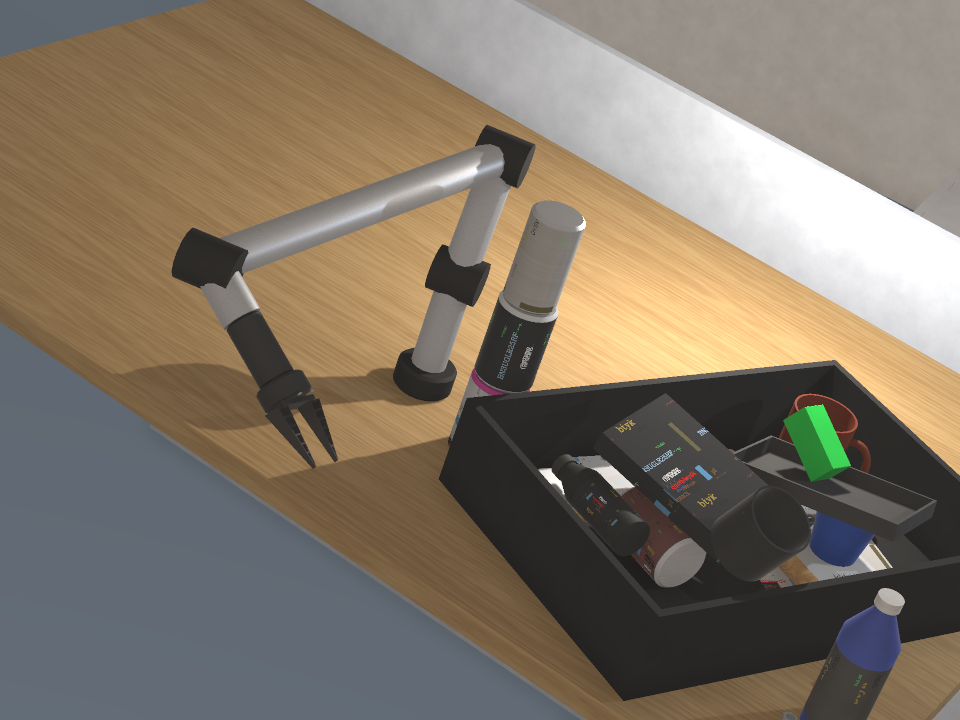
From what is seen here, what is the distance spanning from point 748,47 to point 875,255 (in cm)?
295.4

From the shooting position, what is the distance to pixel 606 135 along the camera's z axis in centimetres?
360.2

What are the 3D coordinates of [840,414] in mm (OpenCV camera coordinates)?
(464, 70, 2975)

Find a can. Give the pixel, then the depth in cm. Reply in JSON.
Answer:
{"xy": [513, 347], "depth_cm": 272.4}

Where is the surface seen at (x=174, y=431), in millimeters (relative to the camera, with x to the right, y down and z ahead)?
(-360, 84, 2721)

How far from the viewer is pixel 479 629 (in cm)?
255.6

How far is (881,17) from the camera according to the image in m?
6.078

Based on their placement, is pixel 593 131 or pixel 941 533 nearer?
pixel 941 533

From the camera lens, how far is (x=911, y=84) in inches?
240.31

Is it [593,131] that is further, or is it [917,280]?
[593,131]

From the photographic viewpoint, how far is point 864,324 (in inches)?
135.47

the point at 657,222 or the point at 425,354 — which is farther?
the point at 657,222

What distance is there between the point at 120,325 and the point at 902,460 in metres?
1.004

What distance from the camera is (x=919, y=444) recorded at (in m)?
2.930

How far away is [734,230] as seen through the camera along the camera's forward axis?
3.529m

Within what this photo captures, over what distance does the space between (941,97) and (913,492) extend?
3.425 metres

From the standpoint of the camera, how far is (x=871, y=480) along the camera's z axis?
112.47 inches

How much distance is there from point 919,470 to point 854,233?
1.925 feet
